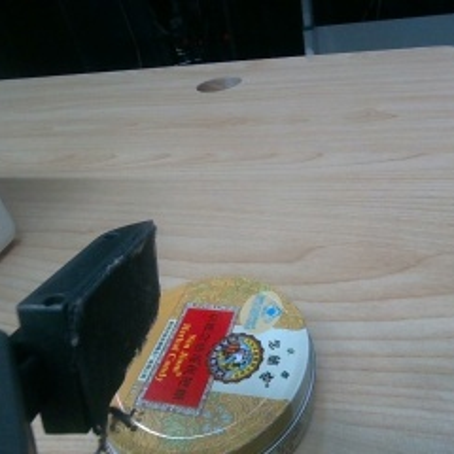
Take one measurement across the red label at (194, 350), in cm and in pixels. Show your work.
Real size ≈ 3.7 cm
Opposite edges: (168, 408), (214, 308)
Size in the image = √((214 − 168)² + (408 − 308)²) = 110 px
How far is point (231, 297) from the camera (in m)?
0.152
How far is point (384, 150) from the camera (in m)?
0.273
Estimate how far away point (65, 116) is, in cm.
42.8
